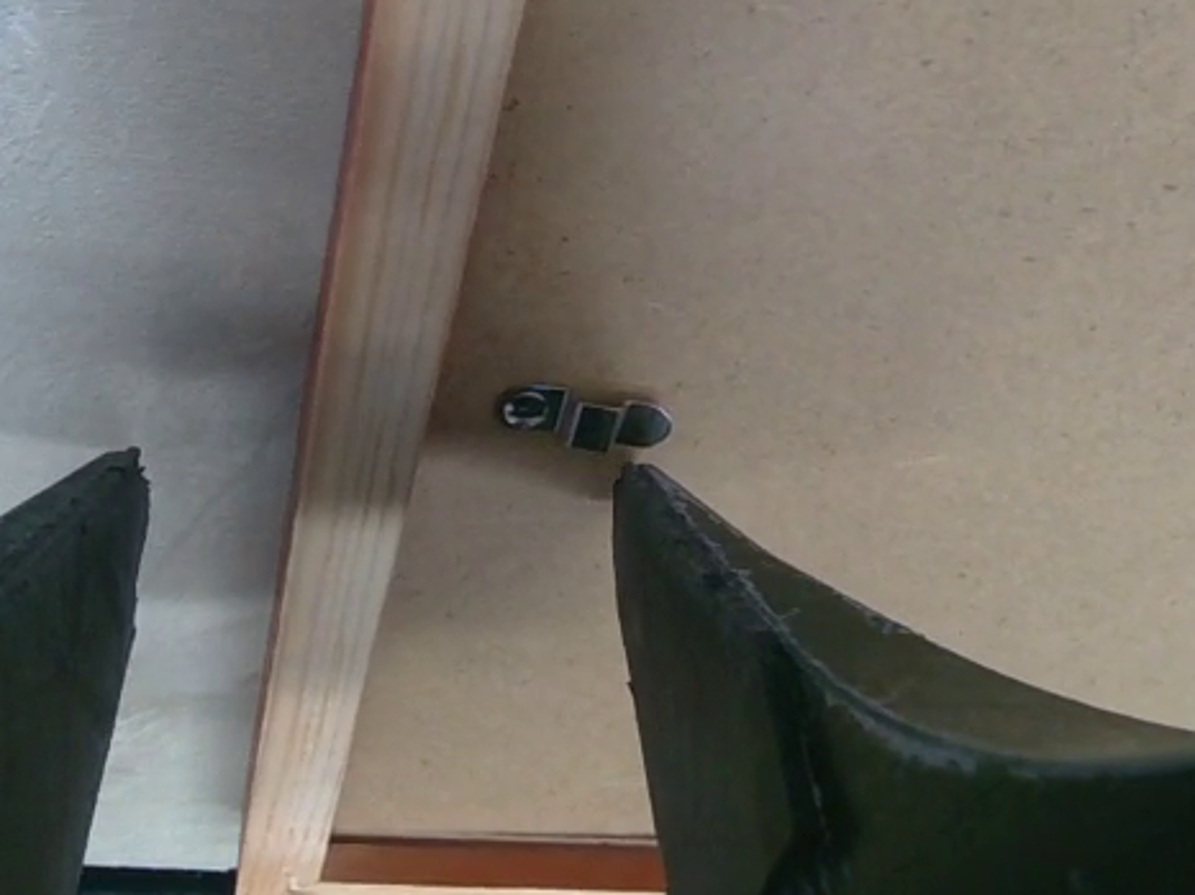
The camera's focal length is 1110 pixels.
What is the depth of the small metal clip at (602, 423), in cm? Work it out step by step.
Actual size ~ 2.6 cm
Edges: (497, 405), (669, 435)
Size in pixels = sqrt((669 - 497)**2 + (435 - 405)**2) = 175 px
Depth = focal length * actual size / size in pixels = 1110 * 2.6 / 175 = 16.5 cm
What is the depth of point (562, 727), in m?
0.201
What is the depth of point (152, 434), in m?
0.156
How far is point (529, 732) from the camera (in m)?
0.201
